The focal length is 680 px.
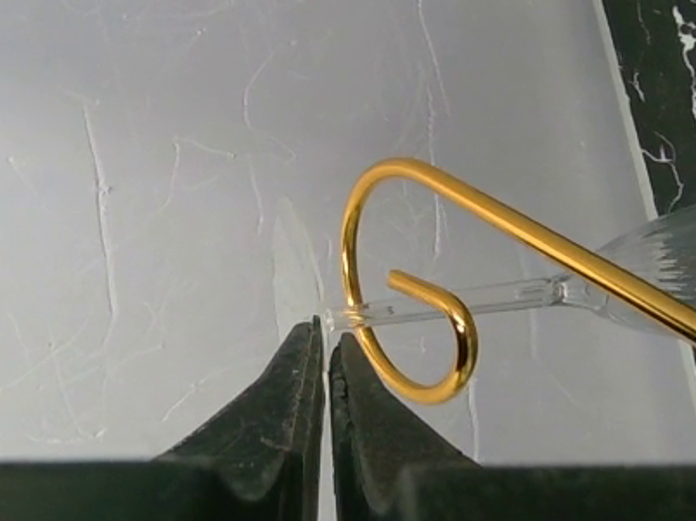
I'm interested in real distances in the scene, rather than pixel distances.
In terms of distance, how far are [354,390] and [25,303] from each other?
0.853 feet

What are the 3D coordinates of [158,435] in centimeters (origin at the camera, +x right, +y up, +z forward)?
(-9.4, -8.6, 33.4)

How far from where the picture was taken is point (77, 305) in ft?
1.058

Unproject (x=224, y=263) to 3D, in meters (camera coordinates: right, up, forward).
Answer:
(-0.064, -0.002, 0.353)

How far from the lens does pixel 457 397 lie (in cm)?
40.4

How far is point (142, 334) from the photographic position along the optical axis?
33.4 cm

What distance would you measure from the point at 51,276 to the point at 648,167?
35.4 centimetres

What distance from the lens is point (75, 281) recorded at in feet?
1.059

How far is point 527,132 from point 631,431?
209 millimetres

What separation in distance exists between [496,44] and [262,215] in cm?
19.5

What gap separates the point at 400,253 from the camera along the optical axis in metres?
0.396

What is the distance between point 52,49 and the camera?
0.326 meters

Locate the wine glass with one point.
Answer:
(487, 298)

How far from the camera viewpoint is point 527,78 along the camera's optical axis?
442 mm

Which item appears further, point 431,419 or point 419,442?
point 431,419

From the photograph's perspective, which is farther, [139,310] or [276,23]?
[276,23]

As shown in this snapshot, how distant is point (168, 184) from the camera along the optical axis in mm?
344

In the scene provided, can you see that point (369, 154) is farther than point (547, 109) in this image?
No
